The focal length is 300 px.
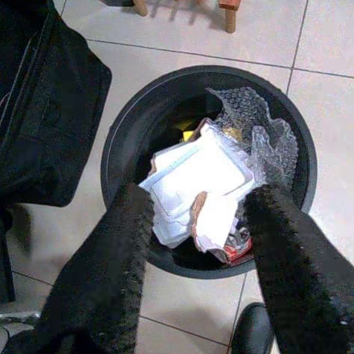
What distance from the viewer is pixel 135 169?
44.5 centimetres

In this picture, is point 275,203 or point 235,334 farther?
point 235,334

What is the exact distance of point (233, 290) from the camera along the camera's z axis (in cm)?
55.3

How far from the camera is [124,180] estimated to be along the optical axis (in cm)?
41.5

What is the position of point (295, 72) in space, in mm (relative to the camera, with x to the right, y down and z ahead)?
(234, -207, 585)

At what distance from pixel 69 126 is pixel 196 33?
331 mm

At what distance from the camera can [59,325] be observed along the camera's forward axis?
2.59 inches

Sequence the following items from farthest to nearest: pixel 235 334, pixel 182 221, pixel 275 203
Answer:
pixel 235 334 → pixel 182 221 → pixel 275 203

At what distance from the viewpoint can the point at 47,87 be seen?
467 millimetres

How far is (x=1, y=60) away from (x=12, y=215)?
33.6 centimetres

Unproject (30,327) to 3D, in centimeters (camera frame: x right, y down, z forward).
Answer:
(-17.1, 17.5, 34.9)

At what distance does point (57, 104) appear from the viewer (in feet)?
1.629

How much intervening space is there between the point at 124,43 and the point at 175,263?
51.6cm

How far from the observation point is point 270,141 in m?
0.360

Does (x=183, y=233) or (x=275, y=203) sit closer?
(x=275, y=203)

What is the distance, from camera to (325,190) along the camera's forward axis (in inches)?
21.55

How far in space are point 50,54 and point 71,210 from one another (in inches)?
12.44
